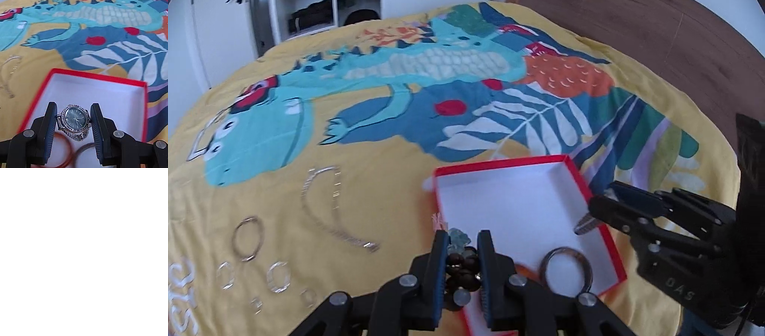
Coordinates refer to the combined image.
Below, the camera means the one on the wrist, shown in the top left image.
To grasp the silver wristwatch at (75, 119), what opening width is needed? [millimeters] 26mm.
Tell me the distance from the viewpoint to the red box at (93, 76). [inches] 11in.
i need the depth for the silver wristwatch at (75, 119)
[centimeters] 11cm.
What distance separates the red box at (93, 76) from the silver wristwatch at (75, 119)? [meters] 0.19m.
